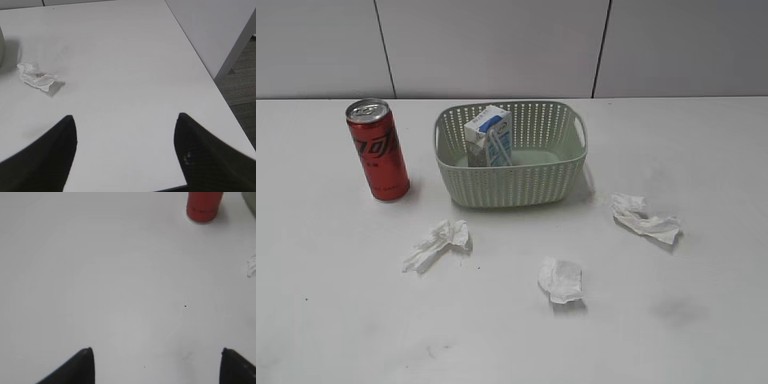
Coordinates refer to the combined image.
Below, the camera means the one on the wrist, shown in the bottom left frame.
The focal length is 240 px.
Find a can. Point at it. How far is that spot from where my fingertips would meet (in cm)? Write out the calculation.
Where the fingertips would meet: at (155, 364), depth ≈ 12.0 cm
Can: at (204, 205), depth ≈ 40.1 cm
Forward = object depth - fingertip depth = 40.1 - 12.0 = 28.1 cm
Right of the fingertips ≈ 8.6 cm
Down from the fingertips ≈ -19.0 cm
Straight-line distance = √(forward² + right² + down²) = √(28.1² + 8.6² + (-19.0)²) = 35.0 cm
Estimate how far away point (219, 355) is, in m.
0.32
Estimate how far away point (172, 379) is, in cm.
30.9
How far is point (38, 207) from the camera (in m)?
0.45
